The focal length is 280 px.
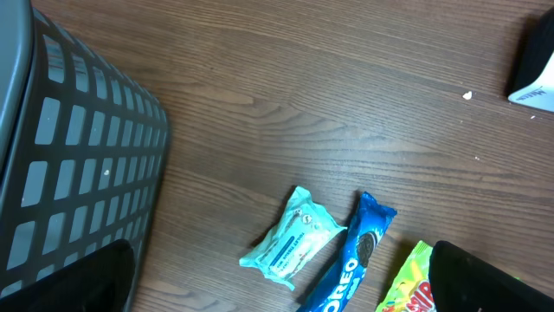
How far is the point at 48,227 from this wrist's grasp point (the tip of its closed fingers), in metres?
0.178

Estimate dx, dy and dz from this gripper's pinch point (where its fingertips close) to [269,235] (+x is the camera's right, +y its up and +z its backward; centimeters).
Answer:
(-1.0, -6.8, -27.0)

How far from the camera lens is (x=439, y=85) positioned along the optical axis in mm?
377

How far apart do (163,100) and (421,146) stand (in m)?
0.361

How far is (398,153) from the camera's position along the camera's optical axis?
1.246 ft

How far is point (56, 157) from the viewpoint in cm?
17.8

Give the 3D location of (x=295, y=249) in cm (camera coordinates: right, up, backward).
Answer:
(2.2, -11.4, -34.7)

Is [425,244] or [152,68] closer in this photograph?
[425,244]

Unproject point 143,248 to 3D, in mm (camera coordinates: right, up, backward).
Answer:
(-179, -121, -371)

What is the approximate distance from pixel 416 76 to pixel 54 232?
0.422m

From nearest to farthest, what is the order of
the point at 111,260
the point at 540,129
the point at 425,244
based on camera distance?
1. the point at 111,260
2. the point at 425,244
3. the point at 540,129

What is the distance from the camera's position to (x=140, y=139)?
29.0 cm

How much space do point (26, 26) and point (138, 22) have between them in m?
0.300

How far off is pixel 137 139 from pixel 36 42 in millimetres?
146

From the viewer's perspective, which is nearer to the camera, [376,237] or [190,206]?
[376,237]

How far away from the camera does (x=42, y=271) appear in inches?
7.48

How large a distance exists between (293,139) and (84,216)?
251 millimetres

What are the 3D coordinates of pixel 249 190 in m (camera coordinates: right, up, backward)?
(-0.039, -0.046, -0.389)

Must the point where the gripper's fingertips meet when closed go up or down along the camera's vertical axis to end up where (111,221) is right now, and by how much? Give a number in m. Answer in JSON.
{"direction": "down", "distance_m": 0.027}

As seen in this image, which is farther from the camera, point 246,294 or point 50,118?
point 246,294

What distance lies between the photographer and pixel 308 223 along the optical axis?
35.4 centimetres

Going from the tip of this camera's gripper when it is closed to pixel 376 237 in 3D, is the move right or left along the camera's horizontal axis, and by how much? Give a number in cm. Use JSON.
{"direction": "right", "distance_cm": 12.3}

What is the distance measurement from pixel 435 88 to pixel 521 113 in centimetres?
11.8

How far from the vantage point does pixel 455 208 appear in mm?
376

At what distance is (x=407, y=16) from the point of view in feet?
1.244

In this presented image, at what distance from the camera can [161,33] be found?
0.396 m

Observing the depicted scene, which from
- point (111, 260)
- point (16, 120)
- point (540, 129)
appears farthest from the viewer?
point (540, 129)
